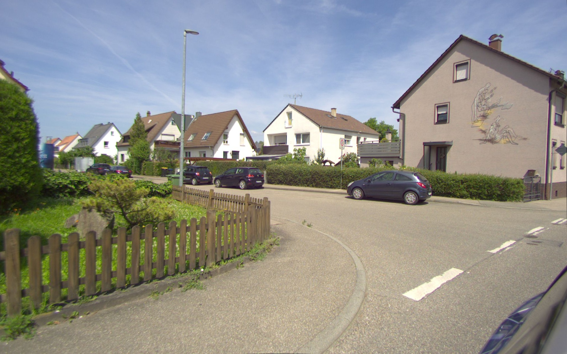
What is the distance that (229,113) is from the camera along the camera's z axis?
42281mm

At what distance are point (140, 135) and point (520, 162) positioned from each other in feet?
130

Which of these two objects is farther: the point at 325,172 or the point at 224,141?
the point at 224,141

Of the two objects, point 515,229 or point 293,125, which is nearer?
point 515,229

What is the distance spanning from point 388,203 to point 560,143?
1187cm

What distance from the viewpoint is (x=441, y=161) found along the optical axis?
20.0m

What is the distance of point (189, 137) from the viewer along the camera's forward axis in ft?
147

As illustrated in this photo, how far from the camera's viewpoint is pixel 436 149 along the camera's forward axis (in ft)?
65.7

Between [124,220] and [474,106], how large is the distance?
65.8 feet

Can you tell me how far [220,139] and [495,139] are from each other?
31.4 m

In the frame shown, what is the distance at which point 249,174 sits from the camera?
64.5 feet

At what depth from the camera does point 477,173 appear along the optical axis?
1784 centimetres

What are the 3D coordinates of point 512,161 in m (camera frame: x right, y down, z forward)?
(13.07, -0.67, 16.49)

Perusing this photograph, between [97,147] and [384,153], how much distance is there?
60.8 meters

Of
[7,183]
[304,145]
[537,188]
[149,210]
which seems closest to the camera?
[149,210]

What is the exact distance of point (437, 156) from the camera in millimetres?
20055

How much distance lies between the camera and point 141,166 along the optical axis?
120ft

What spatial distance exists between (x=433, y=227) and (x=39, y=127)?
395 inches

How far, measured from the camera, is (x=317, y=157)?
31.5 m

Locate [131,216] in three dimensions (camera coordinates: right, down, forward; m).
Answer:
(-2.75, 0.77, 5.45)

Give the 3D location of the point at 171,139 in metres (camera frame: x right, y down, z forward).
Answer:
(-16.92, -5.09, 45.83)

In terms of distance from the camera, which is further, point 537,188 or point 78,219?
point 537,188

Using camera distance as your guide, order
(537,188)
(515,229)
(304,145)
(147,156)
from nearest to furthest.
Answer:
(515,229) < (537,188) < (304,145) < (147,156)
